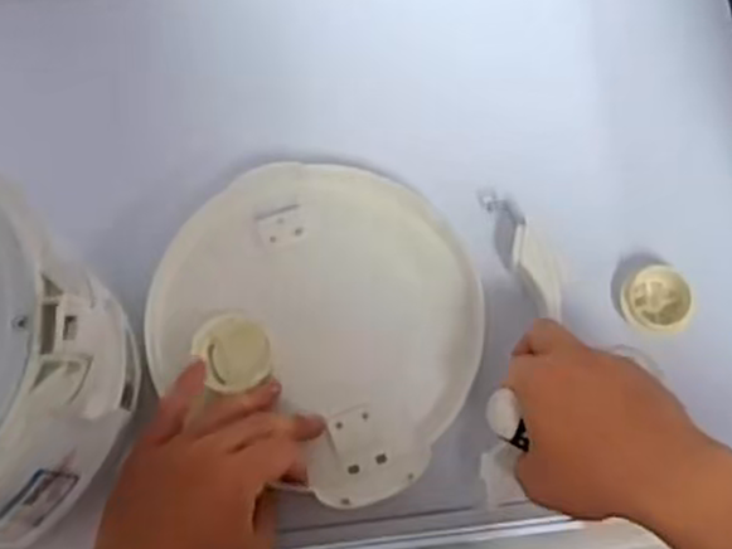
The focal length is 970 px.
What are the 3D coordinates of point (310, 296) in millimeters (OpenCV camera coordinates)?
(-36, 14, 634)

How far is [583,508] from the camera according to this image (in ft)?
1.57

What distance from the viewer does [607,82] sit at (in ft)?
2.16

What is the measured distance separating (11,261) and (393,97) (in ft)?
1.06

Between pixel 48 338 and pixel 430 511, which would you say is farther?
pixel 430 511

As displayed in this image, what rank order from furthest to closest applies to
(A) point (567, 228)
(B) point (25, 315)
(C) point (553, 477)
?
(A) point (567, 228)
(C) point (553, 477)
(B) point (25, 315)

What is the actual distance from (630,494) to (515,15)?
351 millimetres

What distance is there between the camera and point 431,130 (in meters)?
0.67

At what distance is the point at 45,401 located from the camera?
17.01 inches

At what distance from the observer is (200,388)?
0.58 meters

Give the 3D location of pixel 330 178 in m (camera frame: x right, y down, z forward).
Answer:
(-0.023, -0.064, 0.643)

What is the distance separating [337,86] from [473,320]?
0.20 meters

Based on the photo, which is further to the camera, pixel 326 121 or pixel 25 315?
pixel 326 121

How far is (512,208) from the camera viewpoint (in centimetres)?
64.0

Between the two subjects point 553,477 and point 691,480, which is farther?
point 553,477

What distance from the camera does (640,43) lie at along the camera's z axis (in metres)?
0.66

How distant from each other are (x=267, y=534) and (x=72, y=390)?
15.7cm

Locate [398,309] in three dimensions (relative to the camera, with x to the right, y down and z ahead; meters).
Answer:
(0.021, 0.023, 0.629)

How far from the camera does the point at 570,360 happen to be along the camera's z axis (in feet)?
1.71

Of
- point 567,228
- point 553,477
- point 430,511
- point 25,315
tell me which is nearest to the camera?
point 25,315

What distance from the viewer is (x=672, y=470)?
447 millimetres

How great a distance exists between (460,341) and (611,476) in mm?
173

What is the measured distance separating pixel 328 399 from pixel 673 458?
0.23 metres
